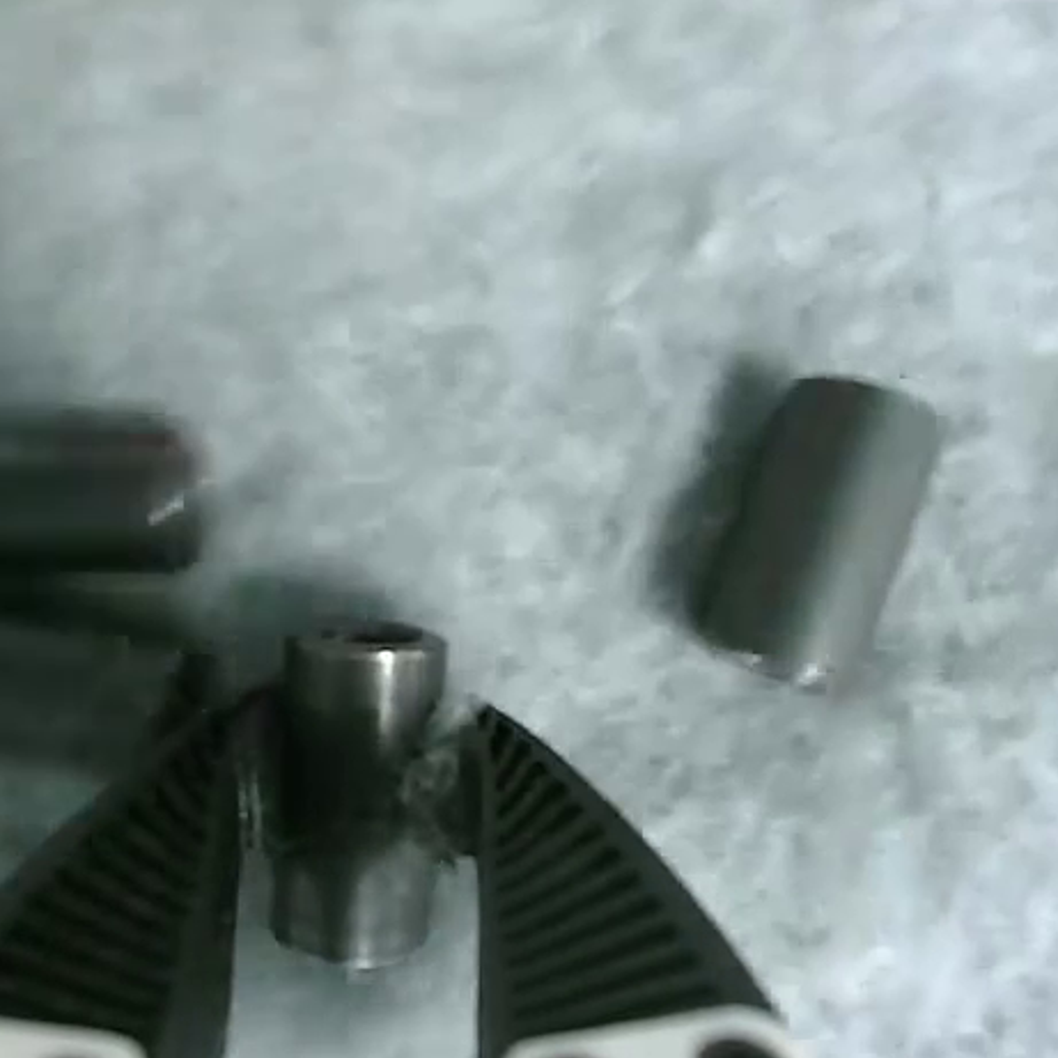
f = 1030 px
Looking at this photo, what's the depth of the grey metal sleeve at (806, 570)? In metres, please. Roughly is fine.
0.11 metres from the camera.
